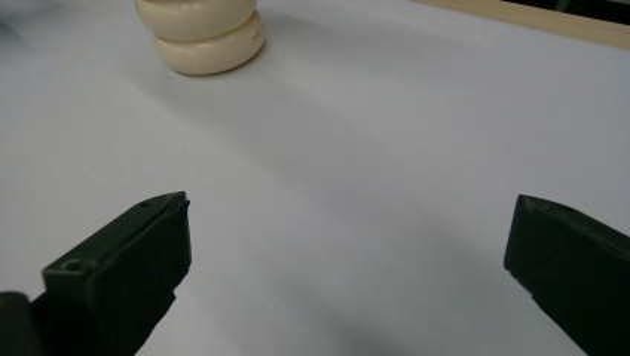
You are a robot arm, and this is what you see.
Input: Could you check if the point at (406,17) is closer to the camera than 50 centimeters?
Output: yes
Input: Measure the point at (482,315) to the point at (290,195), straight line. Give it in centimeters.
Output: 11.6 centimeters
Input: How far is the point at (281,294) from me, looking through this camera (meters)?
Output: 0.159 meters
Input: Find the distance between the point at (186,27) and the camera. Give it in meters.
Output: 0.252 meters
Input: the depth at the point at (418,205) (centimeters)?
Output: 18.3 centimeters
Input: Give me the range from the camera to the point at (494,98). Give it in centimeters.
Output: 23.5 centimeters
